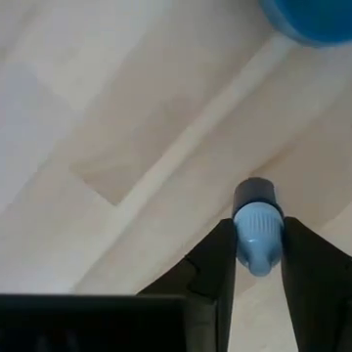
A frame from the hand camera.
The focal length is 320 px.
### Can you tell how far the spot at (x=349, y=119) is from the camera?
155 mm.

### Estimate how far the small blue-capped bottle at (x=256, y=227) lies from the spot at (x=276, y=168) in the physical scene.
83 mm.

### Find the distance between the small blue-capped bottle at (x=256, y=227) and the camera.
95 mm.

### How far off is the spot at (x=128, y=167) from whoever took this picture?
186 mm.

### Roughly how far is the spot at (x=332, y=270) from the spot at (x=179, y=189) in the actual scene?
124 mm.

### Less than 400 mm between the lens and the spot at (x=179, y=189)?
Yes.

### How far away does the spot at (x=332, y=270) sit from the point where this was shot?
64 mm.

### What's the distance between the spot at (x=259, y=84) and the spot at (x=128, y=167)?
85 mm.

